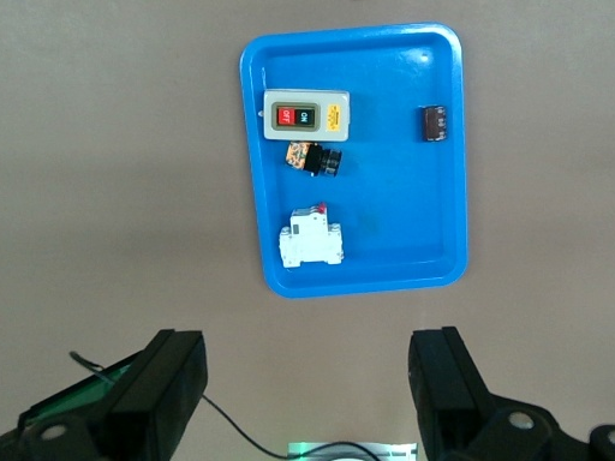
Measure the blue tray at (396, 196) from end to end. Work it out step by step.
Real span ≈ 32.9 cm
Edges: (348, 28), (369, 290)
Span in the image = √((369 - 348)² + (290 - 28)²) = 263 px
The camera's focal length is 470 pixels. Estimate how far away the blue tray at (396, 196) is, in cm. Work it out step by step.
Distance = focal length × real span / span in the image = 470 × 32.9 / 263 = 58.8 cm
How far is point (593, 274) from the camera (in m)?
0.64
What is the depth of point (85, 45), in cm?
56.7
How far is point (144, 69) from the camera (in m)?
0.57
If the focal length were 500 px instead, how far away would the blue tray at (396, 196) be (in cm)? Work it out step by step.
Distance = focal length × real span / span in the image = 500 × 32.9 / 263 = 62.5 cm
